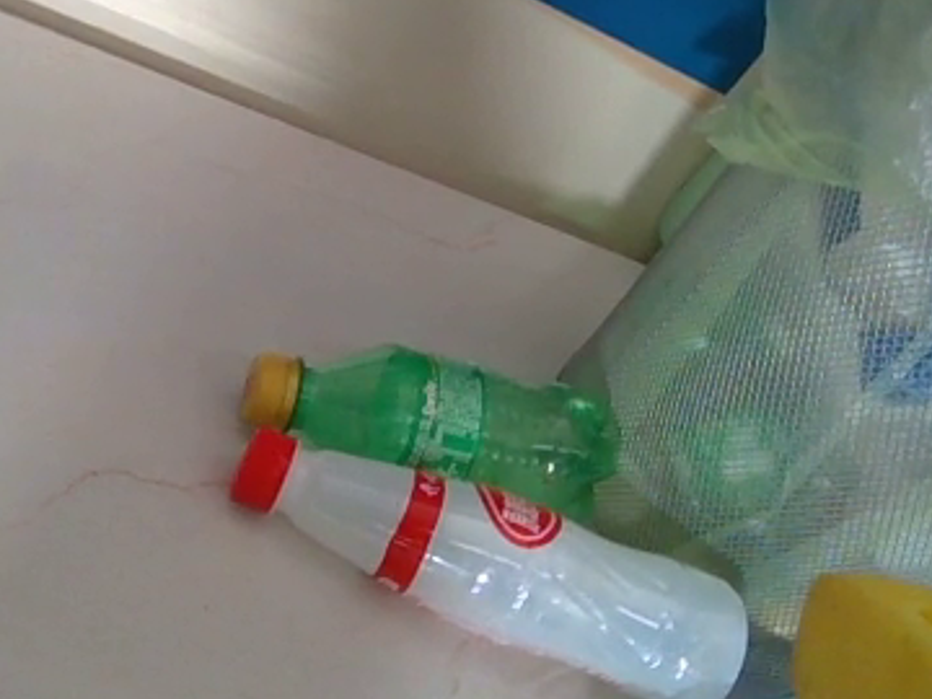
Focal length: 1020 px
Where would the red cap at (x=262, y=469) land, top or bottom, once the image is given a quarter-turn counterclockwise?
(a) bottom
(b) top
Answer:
a
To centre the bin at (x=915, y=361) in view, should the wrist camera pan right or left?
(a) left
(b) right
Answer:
b
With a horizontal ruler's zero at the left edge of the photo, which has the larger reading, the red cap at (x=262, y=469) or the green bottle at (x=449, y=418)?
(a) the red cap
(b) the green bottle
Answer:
b
